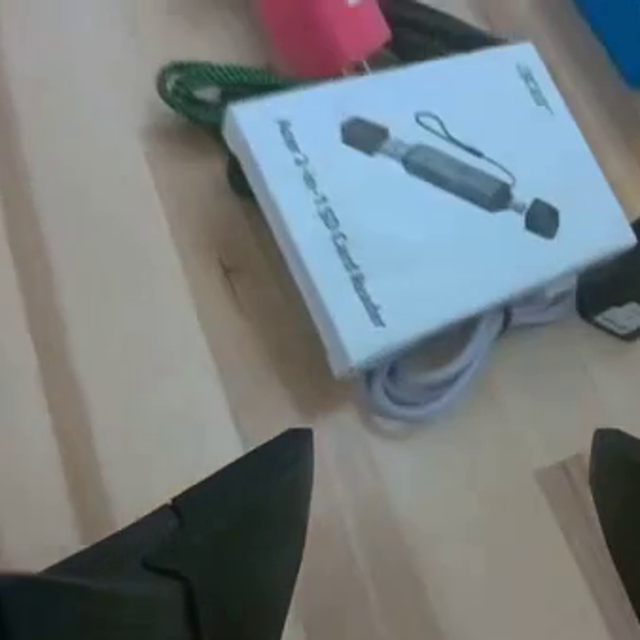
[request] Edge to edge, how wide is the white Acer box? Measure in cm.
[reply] ~8.3 cm
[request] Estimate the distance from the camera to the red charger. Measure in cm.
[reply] ~21.5 cm
